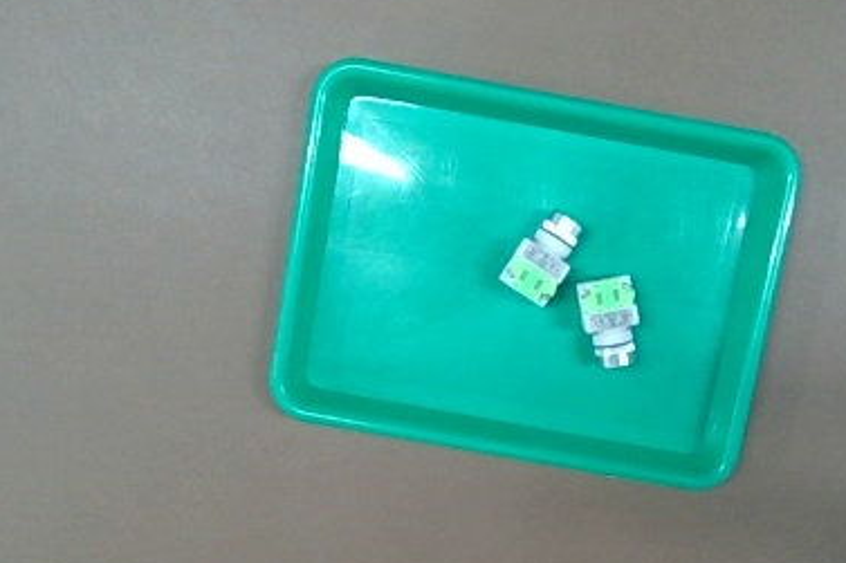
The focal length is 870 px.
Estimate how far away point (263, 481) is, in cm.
64.9
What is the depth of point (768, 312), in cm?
60.9
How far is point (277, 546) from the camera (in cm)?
65.6
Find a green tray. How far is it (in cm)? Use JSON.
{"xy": [429, 169], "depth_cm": 61.6}
